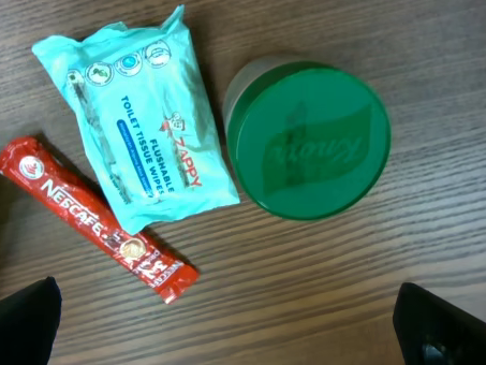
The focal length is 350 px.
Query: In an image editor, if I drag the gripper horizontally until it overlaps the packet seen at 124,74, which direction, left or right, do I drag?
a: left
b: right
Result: a: left
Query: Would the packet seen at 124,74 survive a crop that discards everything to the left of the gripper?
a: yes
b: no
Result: b: no
